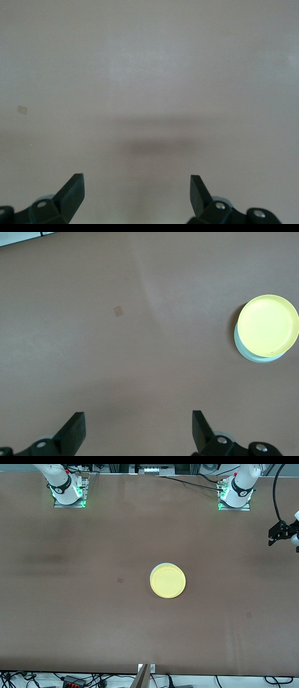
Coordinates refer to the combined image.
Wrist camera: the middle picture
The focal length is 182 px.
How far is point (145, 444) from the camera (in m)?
0.59
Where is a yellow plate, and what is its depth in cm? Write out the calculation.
Location: (268, 324)
Edges: (266, 294), (266, 361)
Span in the image = 361 - 294 = 67 px
Physical span ≈ 20.5 cm
Depth = focal length × physical span / span in the image = 182 × 20.5 / 67 = 55.7 cm
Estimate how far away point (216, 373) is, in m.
0.57
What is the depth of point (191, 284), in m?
0.56
